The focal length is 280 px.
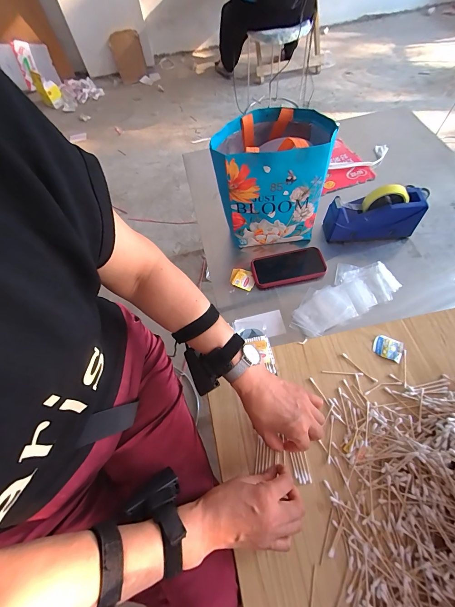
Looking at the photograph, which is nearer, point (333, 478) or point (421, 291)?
point (333, 478)

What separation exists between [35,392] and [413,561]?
496 mm

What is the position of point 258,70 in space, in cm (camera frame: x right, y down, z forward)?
(21.6, -164.3, 196.6)

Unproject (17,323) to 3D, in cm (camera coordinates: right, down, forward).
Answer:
(-14.4, 1.4, 19.1)

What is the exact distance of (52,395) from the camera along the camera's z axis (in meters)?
0.23

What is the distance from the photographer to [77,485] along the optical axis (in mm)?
350

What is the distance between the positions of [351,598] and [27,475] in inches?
16.65

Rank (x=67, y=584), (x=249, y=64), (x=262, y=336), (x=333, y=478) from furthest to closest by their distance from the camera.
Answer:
(x=249, y=64) → (x=262, y=336) → (x=333, y=478) → (x=67, y=584)

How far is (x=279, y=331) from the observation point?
23.76 inches

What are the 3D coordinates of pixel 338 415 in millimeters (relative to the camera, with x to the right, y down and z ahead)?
(182, 185, 460)

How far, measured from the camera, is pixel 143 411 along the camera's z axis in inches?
16.80

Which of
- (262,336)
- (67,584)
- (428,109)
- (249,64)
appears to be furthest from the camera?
(249,64)

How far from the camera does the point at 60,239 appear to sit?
218 millimetres

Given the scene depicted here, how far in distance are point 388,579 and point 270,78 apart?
250.8 cm

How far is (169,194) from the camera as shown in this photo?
159.8 cm

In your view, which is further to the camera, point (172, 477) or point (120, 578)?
point (172, 477)

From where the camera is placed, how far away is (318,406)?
0.42 m

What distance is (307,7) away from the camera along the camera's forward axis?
138.3 centimetres

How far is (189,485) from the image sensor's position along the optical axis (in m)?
0.39

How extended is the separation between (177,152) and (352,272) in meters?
1.46

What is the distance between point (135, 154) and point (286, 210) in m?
1.60

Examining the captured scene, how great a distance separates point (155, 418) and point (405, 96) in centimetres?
249.6
